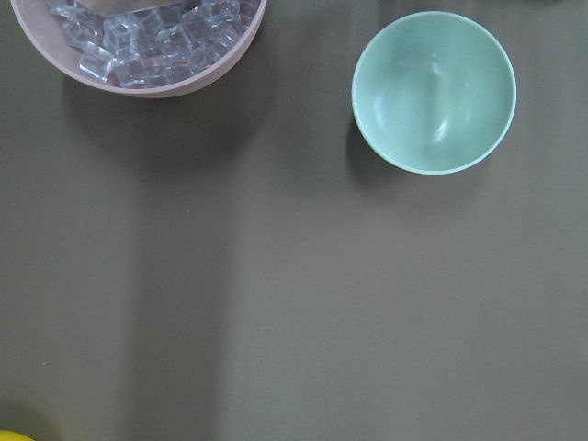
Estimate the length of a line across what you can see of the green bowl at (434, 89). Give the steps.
True span ≈ 13.5 cm
Edges: (352, 92), (515, 92)
Span in pixels = 515 - 352 = 163 px
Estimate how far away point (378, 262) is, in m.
0.407
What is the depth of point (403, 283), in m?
0.407
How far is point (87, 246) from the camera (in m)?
0.407
